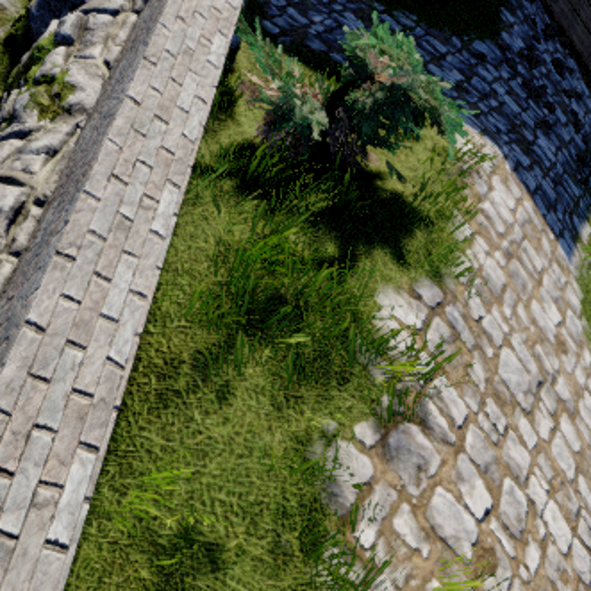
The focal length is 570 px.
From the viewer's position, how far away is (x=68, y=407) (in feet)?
7.53

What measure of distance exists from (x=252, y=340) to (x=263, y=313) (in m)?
0.21

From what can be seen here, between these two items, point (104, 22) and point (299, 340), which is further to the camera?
point (104, 22)

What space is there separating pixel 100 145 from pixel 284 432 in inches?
76.6

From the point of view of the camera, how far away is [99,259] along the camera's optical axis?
104 inches

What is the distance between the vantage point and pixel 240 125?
527cm

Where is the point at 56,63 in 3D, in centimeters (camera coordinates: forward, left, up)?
(456, 197, 191)

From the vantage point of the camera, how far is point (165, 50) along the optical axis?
3498 mm

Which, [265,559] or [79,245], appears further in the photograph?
[265,559]

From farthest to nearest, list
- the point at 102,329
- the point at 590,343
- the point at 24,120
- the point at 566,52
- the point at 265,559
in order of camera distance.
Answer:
the point at 566,52, the point at 590,343, the point at 24,120, the point at 265,559, the point at 102,329

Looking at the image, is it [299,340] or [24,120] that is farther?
[24,120]

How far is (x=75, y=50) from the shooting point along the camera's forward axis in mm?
4693

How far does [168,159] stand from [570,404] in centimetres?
433

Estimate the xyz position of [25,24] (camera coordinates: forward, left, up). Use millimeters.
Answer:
(5906, 2889, 2909)

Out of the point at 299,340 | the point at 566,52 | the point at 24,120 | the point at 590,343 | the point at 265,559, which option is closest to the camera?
the point at 265,559

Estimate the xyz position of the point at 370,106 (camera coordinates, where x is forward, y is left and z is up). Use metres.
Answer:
(4.71, -0.61, 1.57)

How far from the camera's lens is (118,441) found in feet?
10.8

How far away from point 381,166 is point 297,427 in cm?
304

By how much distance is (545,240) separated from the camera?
6.66 m

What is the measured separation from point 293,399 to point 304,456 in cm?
36

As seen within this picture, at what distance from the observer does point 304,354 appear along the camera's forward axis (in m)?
3.79

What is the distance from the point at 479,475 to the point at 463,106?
5.06 m

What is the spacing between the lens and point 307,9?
7.56 meters
